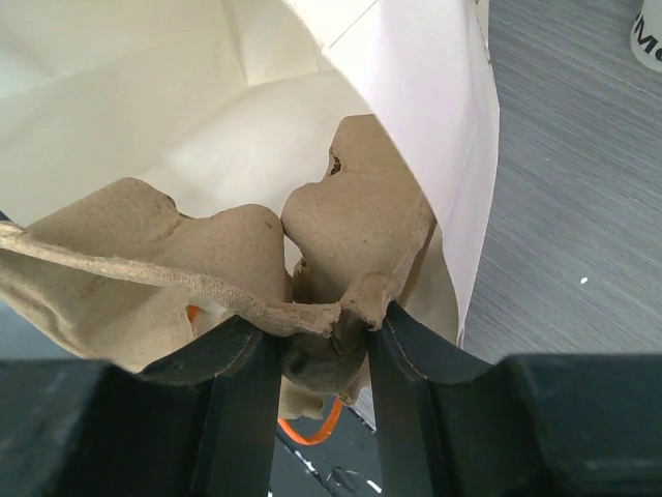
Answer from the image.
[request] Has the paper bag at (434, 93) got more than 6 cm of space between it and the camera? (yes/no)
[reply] Yes.
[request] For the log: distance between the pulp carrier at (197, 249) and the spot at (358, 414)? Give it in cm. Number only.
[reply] 25.5
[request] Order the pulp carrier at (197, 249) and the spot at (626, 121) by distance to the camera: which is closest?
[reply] pulp carrier at (197, 249)
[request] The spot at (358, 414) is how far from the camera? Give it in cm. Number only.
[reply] 32.5
